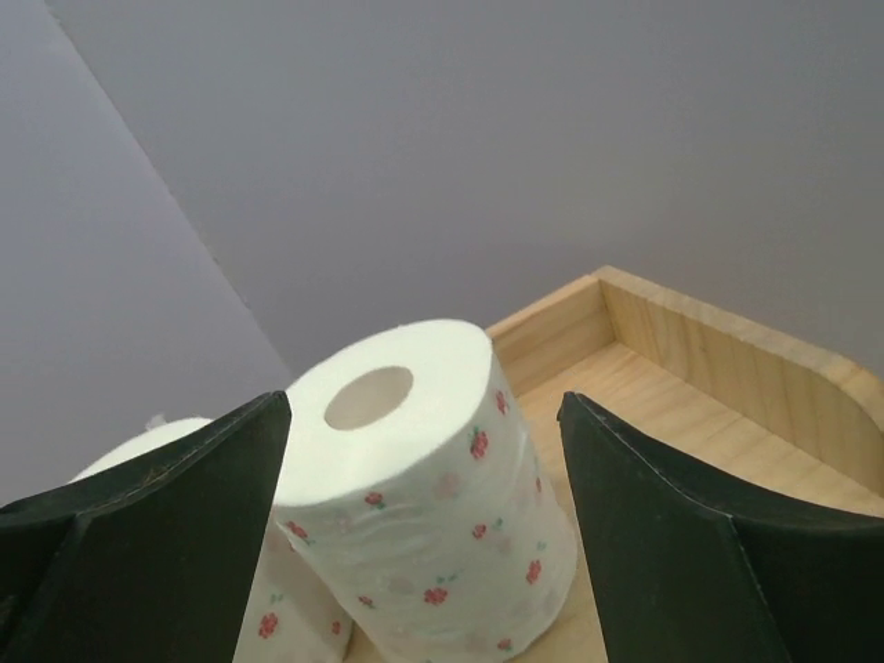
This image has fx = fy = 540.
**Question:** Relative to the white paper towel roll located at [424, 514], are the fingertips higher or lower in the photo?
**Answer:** In the photo, the fingertips appear higher than the white paper towel roll located at [424, 514].

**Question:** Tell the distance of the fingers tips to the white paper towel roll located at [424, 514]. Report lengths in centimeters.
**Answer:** Around 5.0 cm to the white paper towel roll located at [424, 514].

